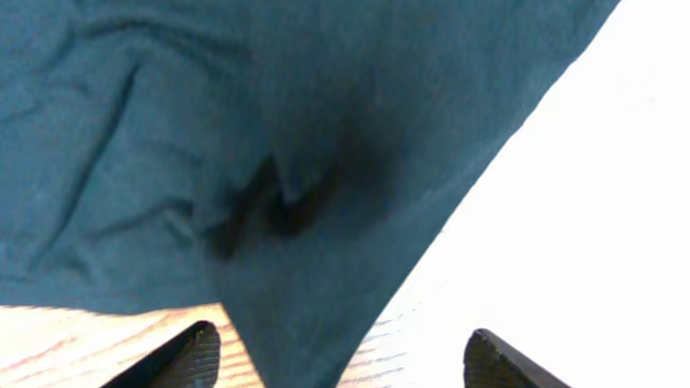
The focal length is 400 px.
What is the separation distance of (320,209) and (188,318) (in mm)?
101

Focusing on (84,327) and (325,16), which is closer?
(325,16)

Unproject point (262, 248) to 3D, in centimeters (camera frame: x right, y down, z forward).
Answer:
(-3.4, 2.3, 16.2)

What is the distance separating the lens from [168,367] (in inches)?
2.73

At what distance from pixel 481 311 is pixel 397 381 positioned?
5.7cm

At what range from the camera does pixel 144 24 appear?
15.6cm

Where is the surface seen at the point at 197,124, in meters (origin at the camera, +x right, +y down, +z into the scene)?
(-0.061, -0.029, 0.165)

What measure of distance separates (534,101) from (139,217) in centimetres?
17.4

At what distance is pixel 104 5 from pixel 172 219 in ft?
0.30

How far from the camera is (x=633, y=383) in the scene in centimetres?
17.7

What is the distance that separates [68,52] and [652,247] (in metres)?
0.25

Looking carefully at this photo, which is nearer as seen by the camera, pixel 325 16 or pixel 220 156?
pixel 325 16

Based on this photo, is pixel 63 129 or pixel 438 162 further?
pixel 63 129

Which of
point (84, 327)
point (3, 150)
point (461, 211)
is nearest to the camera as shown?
point (461, 211)

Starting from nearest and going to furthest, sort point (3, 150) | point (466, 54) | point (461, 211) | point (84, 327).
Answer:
point (466, 54)
point (461, 211)
point (3, 150)
point (84, 327)

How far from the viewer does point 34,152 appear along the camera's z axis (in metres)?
0.18

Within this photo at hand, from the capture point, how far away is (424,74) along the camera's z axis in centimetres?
14.3

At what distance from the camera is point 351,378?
0.20 meters

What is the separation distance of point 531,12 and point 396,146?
0.209 ft

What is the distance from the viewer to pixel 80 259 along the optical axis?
0.636ft

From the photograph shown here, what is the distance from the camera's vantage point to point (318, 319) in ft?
0.55

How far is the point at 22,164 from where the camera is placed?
0.605 ft

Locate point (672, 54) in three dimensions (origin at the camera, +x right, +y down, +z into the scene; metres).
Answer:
(0.112, -0.048, 0.135)
